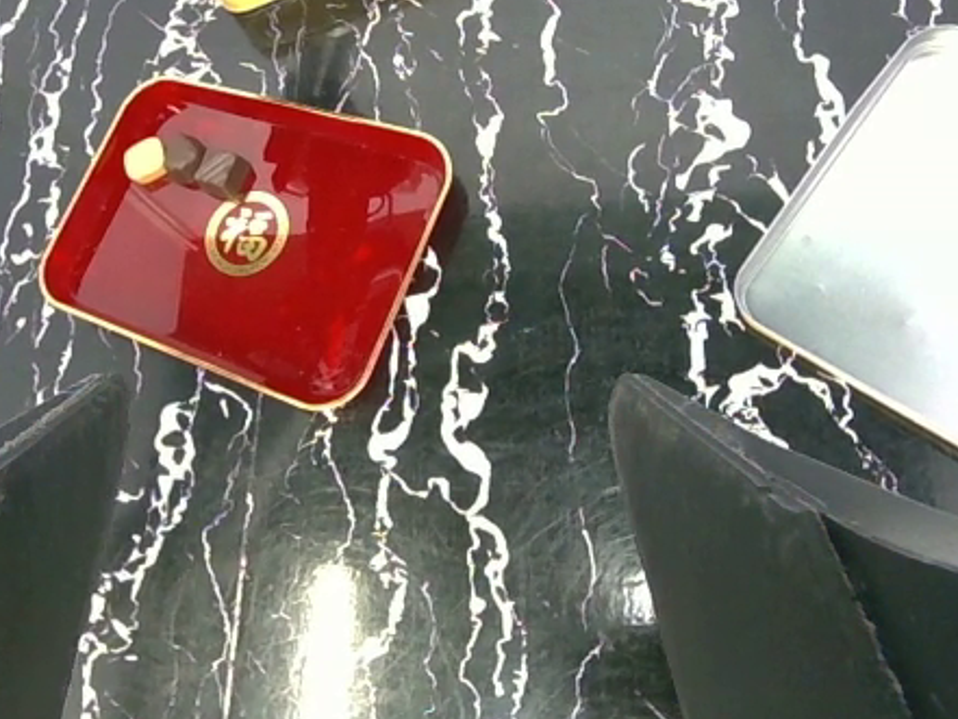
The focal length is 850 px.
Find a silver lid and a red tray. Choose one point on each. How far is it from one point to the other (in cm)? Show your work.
Silver lid: at (924, 268), depth ≈ 39.2 cm
Red tray: at (324, 279), depth ≈ 49.1 cm
Offset in the image plane ≈ 28.4 cm
Depth offset = 49.1 - 39.2 = 9.9 cm
Total distance = √(offset in the image plane² + depth offset²) = √(28.4² + 9.9²) = 30.1 cm
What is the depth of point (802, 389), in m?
0.39
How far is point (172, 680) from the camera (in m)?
0.44
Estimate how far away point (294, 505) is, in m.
0.45
